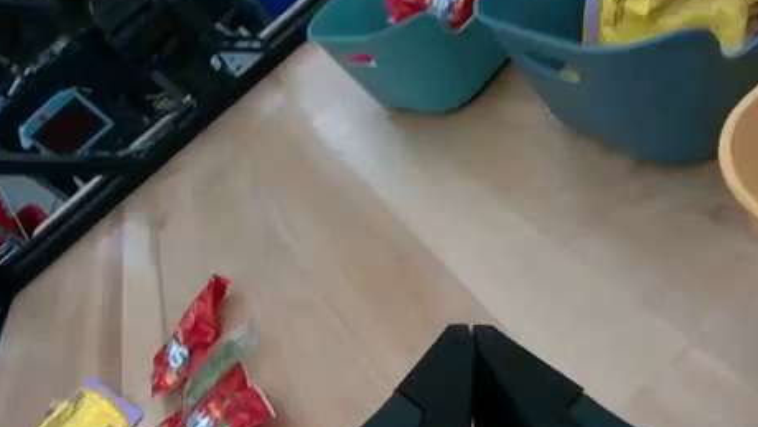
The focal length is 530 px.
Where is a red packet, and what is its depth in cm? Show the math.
Pixel: (196, 333)
Edge pixels: (153, 394), (228, 286)
Span in pixels = √((228 - 153)² + (394 - 286)²) = 131 px
Real span ≈ 8.9 cm
Distance = focal length × real span / span in pixels = 530 × 8.9 / 131 = 36.0 cm
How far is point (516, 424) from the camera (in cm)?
7.2
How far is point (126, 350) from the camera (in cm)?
42.3
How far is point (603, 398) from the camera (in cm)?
20.1
